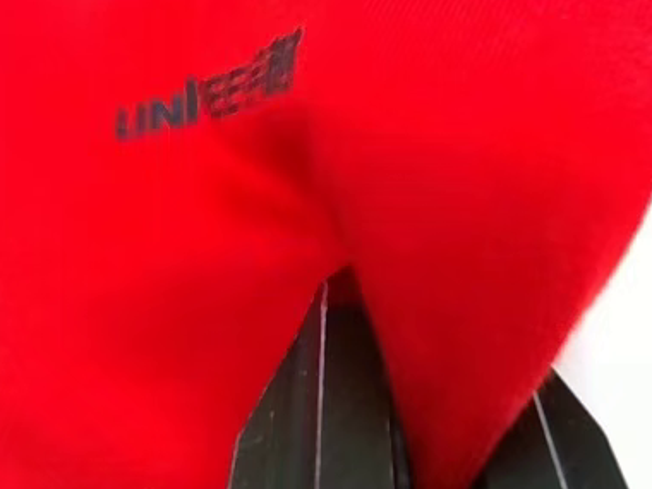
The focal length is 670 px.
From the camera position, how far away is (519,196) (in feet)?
0.19

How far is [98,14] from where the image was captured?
4.46 inches

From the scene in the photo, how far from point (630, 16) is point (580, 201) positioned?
20 mm

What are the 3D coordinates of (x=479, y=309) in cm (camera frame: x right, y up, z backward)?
(1.4, -0.6, -6.2)

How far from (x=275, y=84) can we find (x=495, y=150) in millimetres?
36

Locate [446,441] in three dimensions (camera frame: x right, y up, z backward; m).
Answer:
(0.011, -0.018, -0.063)

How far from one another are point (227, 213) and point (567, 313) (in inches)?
2.17

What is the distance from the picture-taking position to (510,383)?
0.203 feet

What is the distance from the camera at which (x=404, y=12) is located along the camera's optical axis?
0.07m

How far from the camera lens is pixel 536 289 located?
0.06m

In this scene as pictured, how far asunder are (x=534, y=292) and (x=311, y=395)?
0.02m

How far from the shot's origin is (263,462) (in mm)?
62

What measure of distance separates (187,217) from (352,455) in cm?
5.4

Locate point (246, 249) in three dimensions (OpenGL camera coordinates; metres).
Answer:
(-0.012, -0.001, -0.100)

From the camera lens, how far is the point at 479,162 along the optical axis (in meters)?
0.06

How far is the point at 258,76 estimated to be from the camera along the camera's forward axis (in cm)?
9.2

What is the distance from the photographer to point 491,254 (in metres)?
0.06
